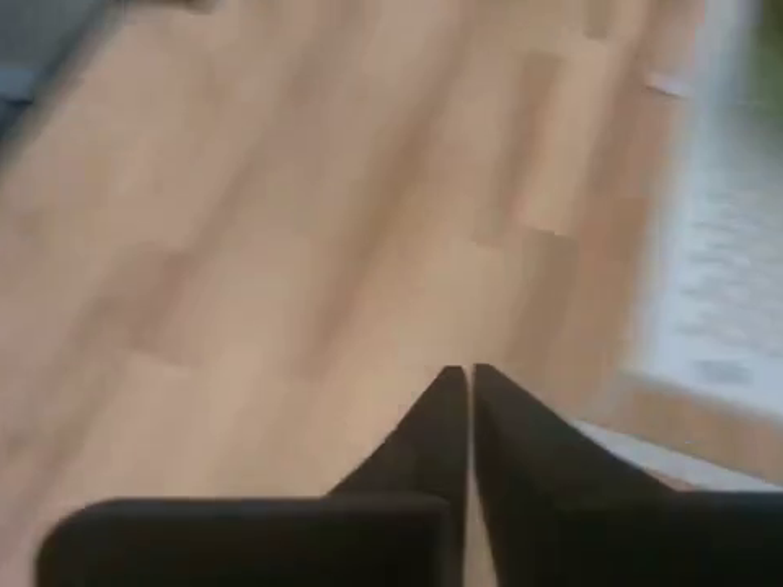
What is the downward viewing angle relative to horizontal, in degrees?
roughly 66 degrees
